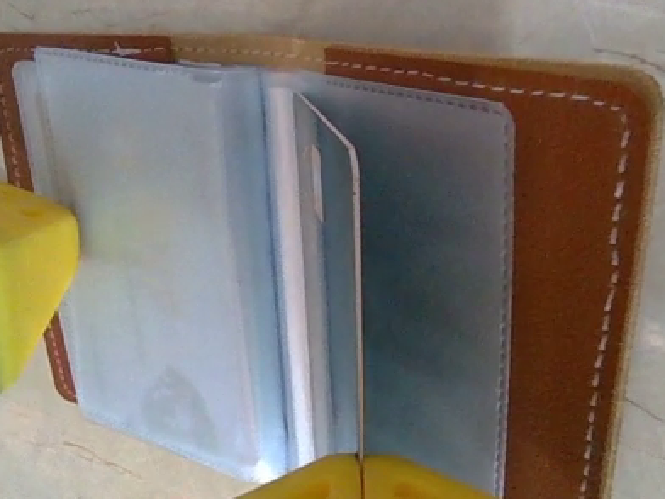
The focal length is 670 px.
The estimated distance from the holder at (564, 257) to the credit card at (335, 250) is 4.3 centimeters.
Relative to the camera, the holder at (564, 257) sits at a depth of 11.3 centimeters.
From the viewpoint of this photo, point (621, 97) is 10.2 centimeters away.
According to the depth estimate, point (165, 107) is 13.1 centimeters from the camera.
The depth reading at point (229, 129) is 12.7 centimeters.
